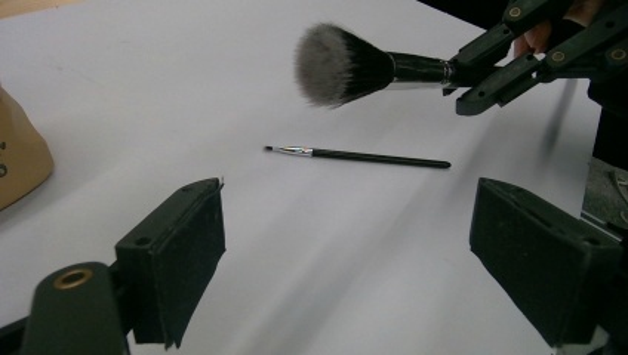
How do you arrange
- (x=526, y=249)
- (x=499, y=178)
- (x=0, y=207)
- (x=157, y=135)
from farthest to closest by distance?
(x=499, y=178) → (x=157, y=135) → (x=0, y=207) → (x=526, y=249)

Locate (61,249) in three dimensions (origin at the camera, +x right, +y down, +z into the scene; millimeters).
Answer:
(-139, 39, 175)

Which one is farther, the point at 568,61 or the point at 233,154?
the point at 233,154

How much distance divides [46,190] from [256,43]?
9.06 inches

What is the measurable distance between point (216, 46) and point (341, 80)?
27.1 centimetres

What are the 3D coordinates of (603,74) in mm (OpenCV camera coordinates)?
(135, -48, 149)

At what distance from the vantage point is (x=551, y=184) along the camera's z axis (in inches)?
10.67

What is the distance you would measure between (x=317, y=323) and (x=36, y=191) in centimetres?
18.5

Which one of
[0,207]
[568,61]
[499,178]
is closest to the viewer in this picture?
[568,61]

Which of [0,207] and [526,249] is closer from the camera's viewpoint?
[526,249]

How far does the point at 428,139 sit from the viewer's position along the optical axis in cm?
28.2

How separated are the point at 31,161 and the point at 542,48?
30.1cm

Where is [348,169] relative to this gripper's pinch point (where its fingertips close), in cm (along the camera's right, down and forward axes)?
(1.7, -1.4, 13.2)

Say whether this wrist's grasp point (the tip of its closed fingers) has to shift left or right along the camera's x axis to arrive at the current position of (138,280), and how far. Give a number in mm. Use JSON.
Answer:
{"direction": "left", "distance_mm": 45}

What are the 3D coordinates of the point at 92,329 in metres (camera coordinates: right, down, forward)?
(-0.034, 0.023, 0.049)

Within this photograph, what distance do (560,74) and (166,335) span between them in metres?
0.197

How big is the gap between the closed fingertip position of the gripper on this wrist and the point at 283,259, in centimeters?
9.2

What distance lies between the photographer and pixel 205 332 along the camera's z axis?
0.160m

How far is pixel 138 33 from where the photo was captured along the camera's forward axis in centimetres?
31.6

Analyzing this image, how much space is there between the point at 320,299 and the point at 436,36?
0.377m

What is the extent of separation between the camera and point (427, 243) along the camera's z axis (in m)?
0.215

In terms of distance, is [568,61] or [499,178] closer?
[568,61]

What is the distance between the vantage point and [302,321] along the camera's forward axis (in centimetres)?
17.1

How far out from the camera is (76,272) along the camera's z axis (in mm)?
63

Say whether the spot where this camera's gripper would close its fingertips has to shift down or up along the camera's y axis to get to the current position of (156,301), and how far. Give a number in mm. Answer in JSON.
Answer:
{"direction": "down", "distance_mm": 17}

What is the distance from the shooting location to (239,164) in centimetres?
23.1

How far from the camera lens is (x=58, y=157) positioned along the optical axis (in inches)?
8.32
